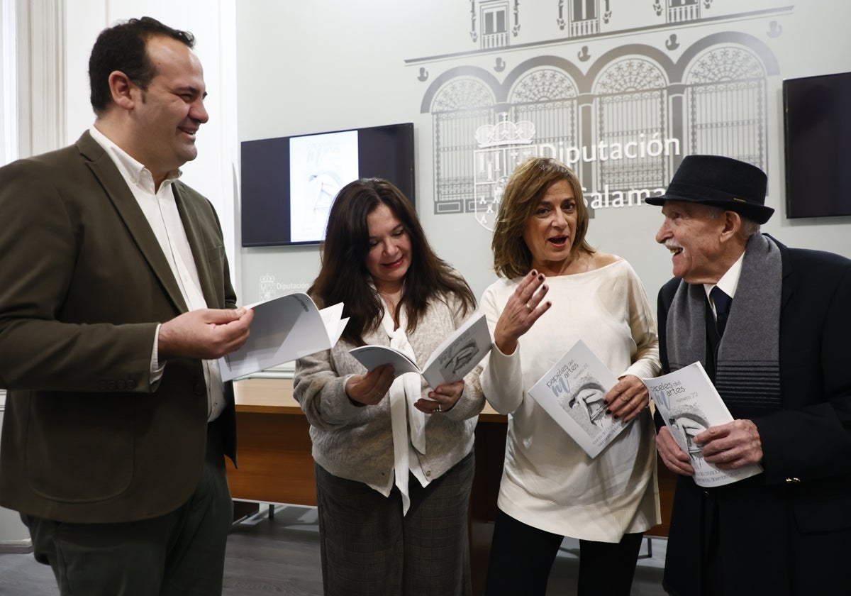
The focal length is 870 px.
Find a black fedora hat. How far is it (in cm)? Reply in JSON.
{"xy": [719, 186], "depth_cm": 197.2}
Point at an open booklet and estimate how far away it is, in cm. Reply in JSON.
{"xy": [441, 358], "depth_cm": 189.3}
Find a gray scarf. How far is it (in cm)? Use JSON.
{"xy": [740, 333], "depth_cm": 191.9}
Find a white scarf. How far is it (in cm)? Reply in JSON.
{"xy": [403, 408], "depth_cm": 216.1}
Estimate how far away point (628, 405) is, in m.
2.12
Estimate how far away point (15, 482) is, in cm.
171.6
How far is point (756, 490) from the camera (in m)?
1.90
